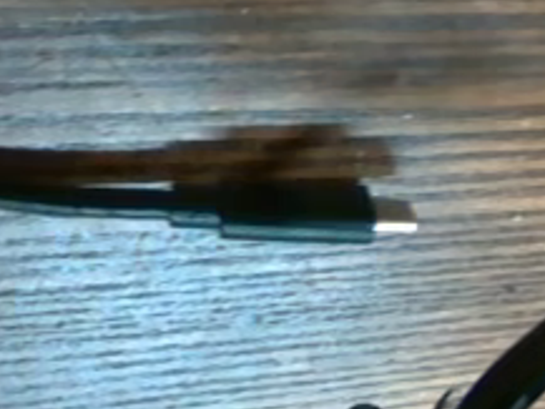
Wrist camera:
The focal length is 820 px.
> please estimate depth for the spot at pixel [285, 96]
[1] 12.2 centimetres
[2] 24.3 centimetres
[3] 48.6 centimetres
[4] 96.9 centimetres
1
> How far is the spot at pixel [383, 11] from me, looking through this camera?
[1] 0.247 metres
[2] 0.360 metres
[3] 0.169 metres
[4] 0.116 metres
4
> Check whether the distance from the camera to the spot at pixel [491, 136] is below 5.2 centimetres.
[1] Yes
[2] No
2
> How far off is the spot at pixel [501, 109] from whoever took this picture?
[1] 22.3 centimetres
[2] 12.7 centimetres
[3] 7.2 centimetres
2
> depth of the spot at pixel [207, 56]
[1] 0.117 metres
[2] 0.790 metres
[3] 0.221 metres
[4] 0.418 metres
1
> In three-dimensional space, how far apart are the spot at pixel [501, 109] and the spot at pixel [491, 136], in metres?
0.005 metres
